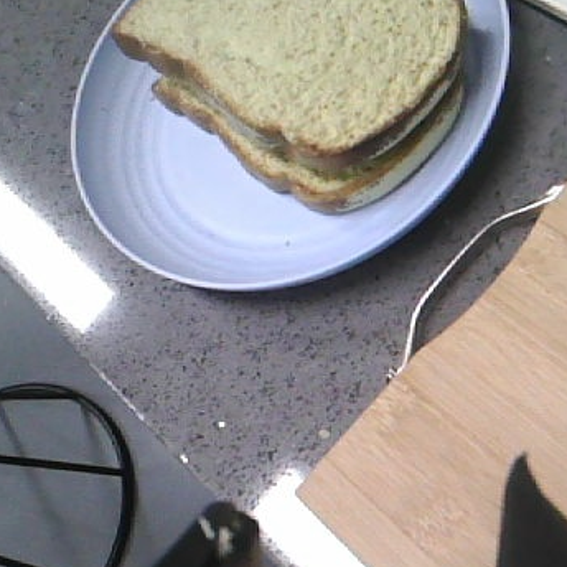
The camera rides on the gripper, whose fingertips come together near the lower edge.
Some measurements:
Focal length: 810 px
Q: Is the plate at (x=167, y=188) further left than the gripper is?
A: yes
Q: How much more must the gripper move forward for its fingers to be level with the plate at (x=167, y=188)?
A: 0.325 m
